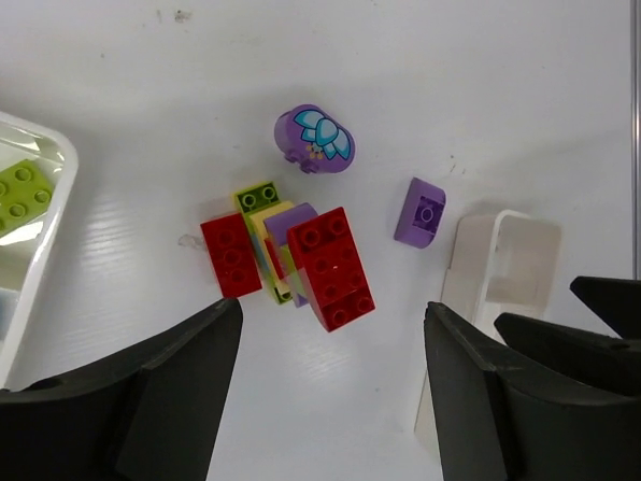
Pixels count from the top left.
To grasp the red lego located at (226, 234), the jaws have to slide left.
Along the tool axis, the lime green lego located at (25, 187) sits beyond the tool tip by twelve centimetres.
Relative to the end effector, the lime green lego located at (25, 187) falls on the left.
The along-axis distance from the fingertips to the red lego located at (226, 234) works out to fourteen centimetres.
